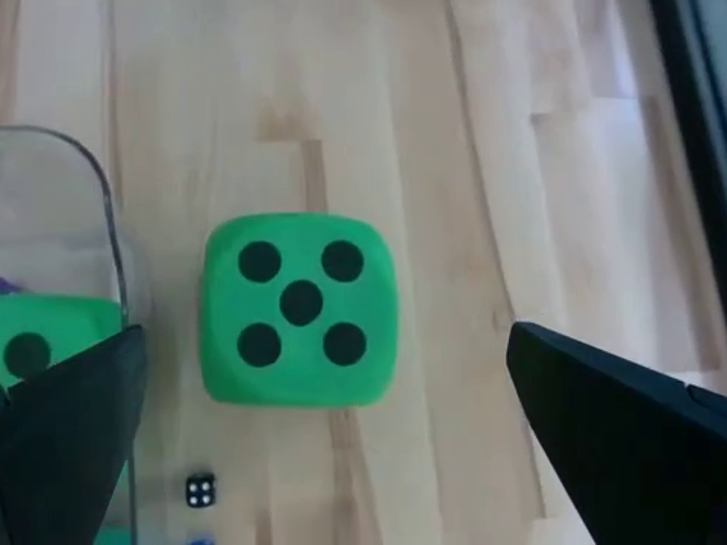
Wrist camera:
In this image, how far are the gripper's fingertips from the top green die?
Options: 84 mm | 184 mm
84 mm
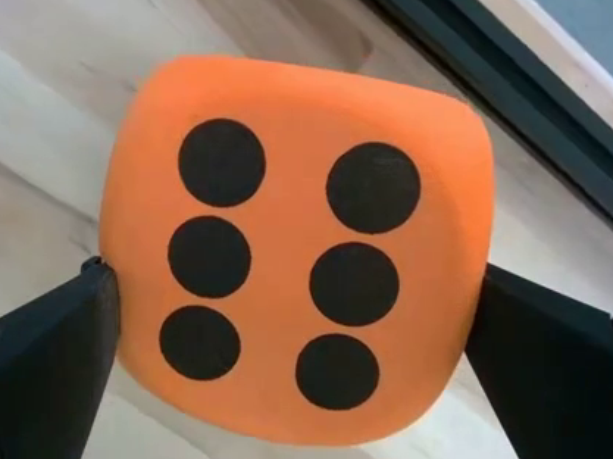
In this image, how far are the gripper's fingertips from the orange die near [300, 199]?
Options: 25 mm | 54 mm | 12 mm | 114 mm
25 mm
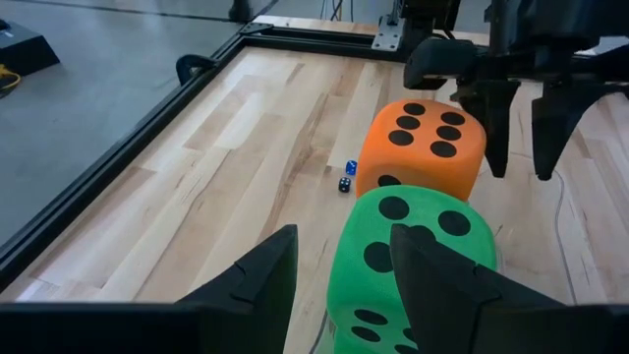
In this image, how far are the gripper's fingertips from the orange die?
Options: 18 mm | 121 mm | 64 mm | 34 mm
121 mm
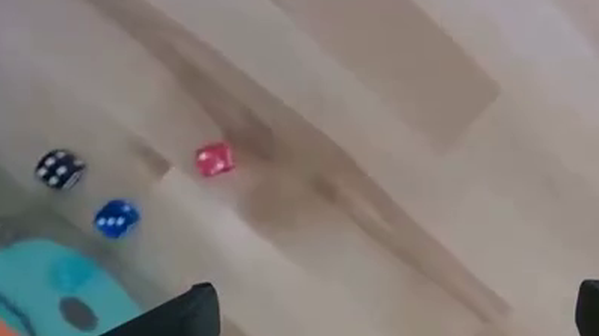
In this image, how far are the gripper's fingertips from the small red die?
Options: 425 mm | 702 mm | 258 mm | 156 mm
156 mm
